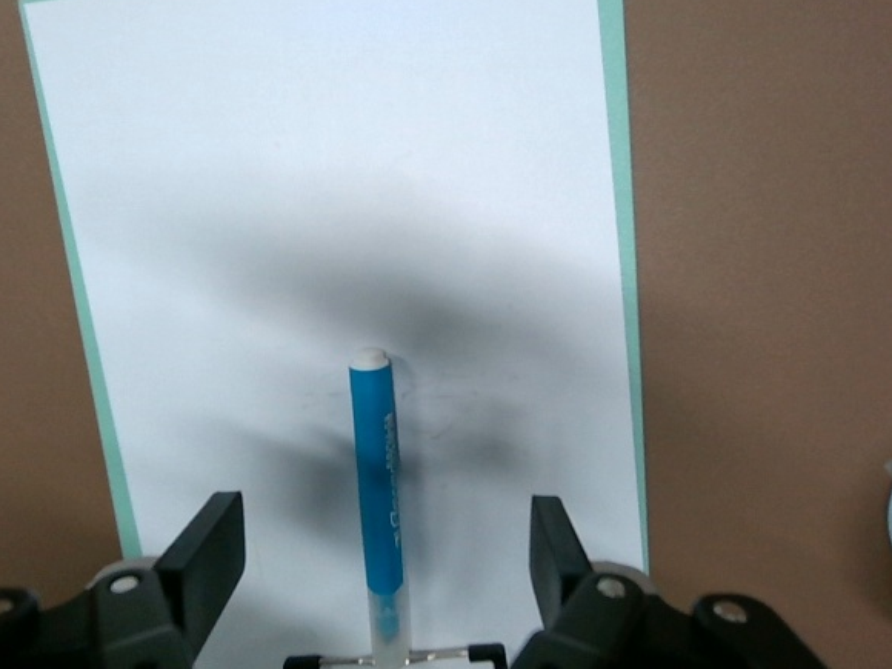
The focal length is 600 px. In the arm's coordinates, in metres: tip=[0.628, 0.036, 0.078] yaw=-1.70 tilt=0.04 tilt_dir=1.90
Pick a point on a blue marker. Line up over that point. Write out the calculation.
Blue marker: pixel (371, 376)
Spot straight below the gripper: (409, 426)
Offset right in the picture ≈ -0.012 m
Offset up in the picture ≈ 0.024 m
Picture right, in the arm's axes = (cos(yaw), sin(yaw)) = (cos(-1.70), sin(-1.70)) = (-0.129, -0.992)
Picture up, in the arm's axes = (-sin(yaw), cos(yaw)) = (0.992, -0.129)
Move = offset right × picture right + offset up × picture up = -0.012 × (-0.129, -0.992) + 0.024 × (0.992, -0.129) = (0.025, 0.009) m
Target = tip + move = (0.628, 0.036) + (0.025, 0.009) = (0.653, 0.045) m
Length of the move = √(0.025² + 0.009²) = 0.027 m
Lined up already (within 0.02 m)? 0.027 ≥ 0.02, so no
